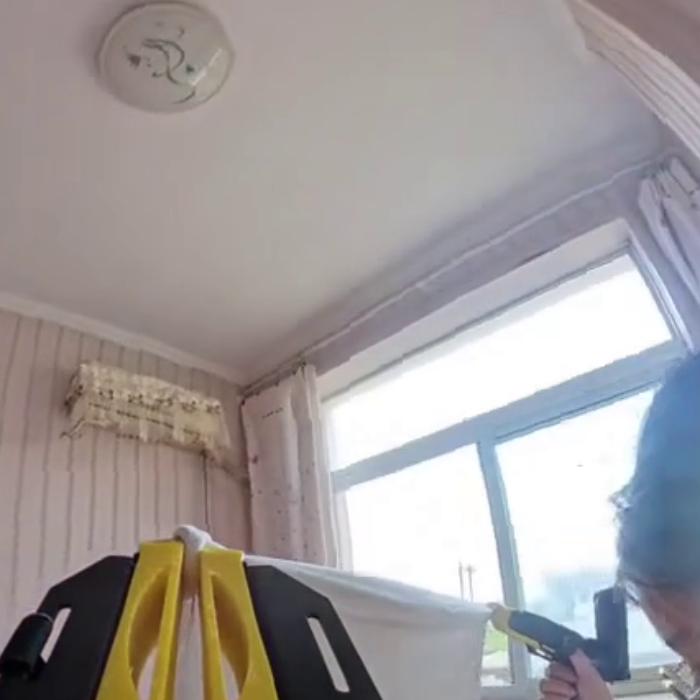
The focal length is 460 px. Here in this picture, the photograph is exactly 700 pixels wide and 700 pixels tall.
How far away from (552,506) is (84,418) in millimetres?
2469

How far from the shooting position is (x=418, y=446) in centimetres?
286.5

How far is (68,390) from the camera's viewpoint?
2221mm

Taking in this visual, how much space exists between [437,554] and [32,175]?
9.177ft

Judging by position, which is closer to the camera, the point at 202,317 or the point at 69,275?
the point at 69,275

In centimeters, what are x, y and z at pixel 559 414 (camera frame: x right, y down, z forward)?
(112.4, 25.9, 245.7)

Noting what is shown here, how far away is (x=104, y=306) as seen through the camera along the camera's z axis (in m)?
2.48

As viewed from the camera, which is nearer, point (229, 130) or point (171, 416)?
point (229, 130)

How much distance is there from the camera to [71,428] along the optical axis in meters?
2.11

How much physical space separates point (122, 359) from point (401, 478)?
1854 mm

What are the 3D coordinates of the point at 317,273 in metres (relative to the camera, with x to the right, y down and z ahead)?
(-0.162, -0.424, 2.676)

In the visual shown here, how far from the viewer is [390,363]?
10.080 feet

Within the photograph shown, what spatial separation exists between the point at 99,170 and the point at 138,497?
1.67m

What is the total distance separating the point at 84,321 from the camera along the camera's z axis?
2495mm

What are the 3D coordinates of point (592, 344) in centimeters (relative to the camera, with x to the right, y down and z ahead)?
(129.4, -12.4, 246.8)

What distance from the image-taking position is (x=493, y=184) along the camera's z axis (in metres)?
2.38

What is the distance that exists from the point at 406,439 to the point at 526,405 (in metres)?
0.77

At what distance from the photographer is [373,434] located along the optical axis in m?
3.08

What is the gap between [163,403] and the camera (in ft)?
8.09

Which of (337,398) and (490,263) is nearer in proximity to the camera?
(490,263)

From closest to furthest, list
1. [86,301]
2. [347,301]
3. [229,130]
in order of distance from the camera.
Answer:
[229,130] < [86,301] < [347,301]

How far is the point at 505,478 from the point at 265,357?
1688 mm

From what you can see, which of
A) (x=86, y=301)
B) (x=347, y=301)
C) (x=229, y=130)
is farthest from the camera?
(x=347, y=301)
